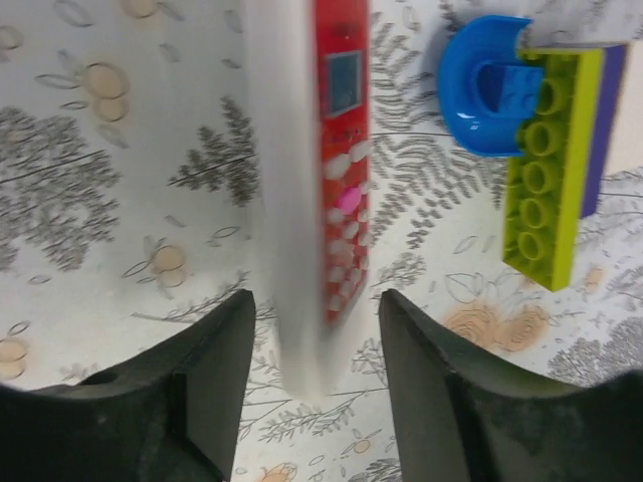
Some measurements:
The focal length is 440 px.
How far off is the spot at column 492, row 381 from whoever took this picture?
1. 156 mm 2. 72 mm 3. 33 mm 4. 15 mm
2
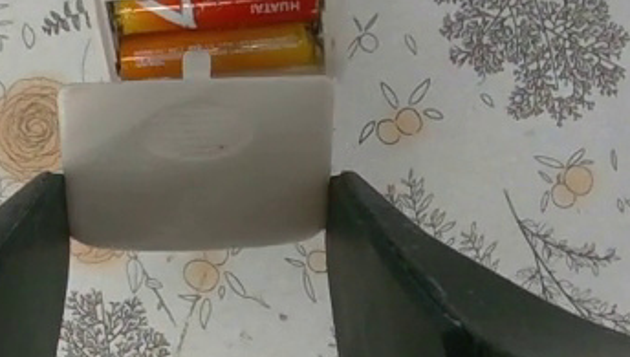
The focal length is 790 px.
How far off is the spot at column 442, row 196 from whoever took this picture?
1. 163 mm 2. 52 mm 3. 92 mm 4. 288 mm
4
